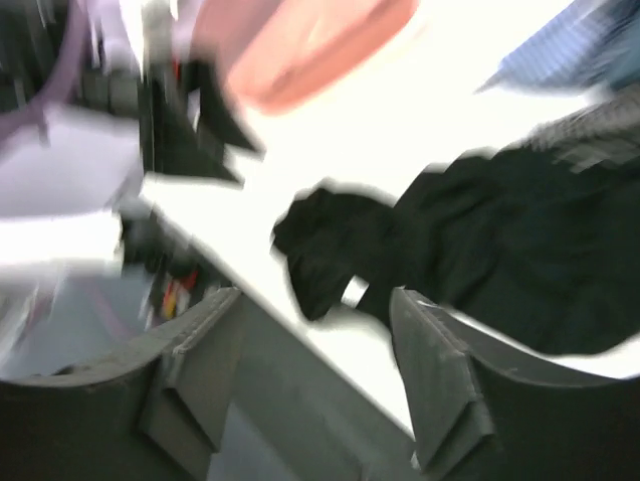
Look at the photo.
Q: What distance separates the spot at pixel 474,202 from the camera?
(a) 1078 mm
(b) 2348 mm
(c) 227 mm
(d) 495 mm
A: d
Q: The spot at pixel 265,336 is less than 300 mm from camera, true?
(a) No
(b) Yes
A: a
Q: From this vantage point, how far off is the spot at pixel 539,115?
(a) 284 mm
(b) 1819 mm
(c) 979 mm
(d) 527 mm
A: d
